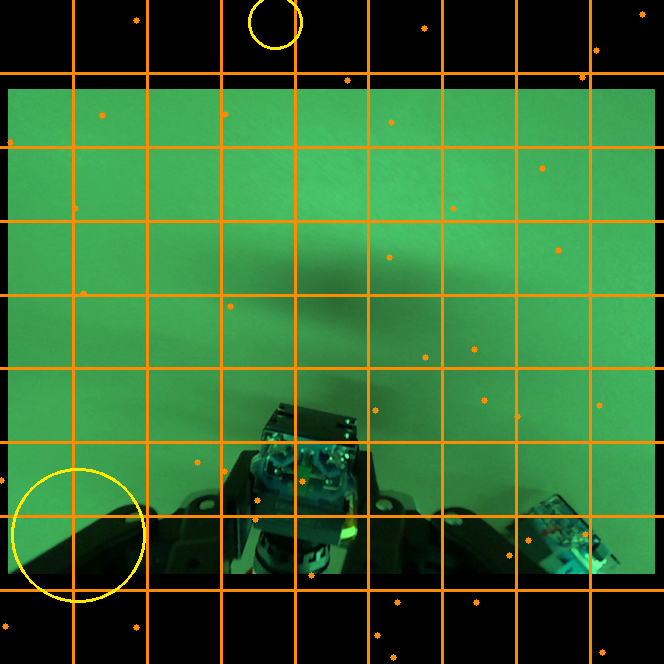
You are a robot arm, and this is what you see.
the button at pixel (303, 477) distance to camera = 14 cm
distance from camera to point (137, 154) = 21 cm
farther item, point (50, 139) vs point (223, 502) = point (50, 139)
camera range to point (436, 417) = 24 cm
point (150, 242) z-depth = 23 cm
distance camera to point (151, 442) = 26 cm
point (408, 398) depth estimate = 24 cm
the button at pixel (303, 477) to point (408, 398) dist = 11 cm
